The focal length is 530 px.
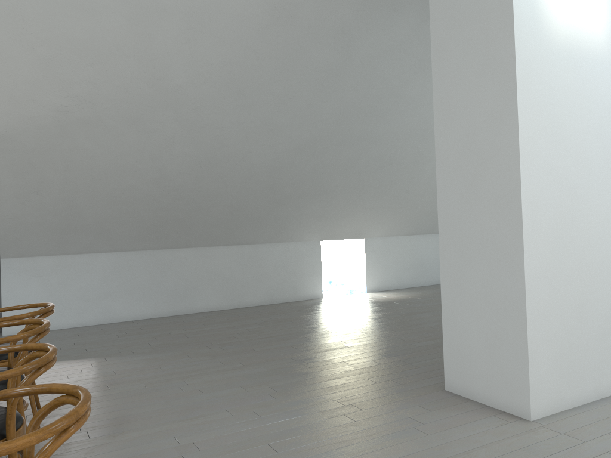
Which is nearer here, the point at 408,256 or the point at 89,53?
the point at 89,53

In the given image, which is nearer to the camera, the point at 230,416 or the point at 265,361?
the point at 230,416

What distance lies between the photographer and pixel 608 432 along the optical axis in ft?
9.49

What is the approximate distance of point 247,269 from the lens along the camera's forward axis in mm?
7731

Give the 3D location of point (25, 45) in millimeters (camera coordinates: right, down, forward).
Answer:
(-2244, -1347, 4237)

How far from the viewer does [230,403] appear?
3580 millimetres

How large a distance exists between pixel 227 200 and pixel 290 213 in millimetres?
1073

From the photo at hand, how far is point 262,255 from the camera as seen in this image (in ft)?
25.8

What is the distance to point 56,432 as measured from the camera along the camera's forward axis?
52.8 inches

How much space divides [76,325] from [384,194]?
14.9ft

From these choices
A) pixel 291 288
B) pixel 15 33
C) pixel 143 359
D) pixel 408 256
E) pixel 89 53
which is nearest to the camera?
pixel 15 33

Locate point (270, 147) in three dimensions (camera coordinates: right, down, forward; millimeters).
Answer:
(-408, -773, 6180)

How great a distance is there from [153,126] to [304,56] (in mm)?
1670

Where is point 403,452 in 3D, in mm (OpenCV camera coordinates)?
(506, 1238, 2729)

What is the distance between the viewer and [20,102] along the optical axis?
15.2ft

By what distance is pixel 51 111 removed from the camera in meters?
4.81

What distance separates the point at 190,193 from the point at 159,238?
0.93 metres

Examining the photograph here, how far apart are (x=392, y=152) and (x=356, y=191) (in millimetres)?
827

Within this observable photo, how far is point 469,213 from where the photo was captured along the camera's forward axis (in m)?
3.46

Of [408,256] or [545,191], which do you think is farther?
[408,256]

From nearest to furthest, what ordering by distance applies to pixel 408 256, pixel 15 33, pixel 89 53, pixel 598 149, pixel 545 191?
pixel 545 191 → pixel 598 149 → pixel 15 33 → pixel 89 53 → pixel 408 256

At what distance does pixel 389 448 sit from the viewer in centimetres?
279

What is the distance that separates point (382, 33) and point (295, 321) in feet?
11.3
